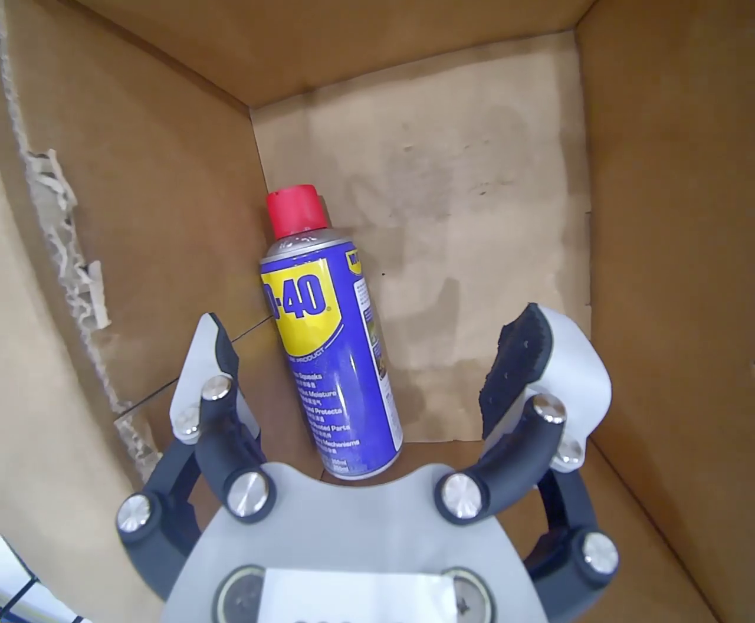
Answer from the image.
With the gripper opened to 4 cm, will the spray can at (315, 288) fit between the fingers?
No.

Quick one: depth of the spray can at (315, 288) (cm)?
15.5 cm.

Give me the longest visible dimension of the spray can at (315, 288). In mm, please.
188 mm.

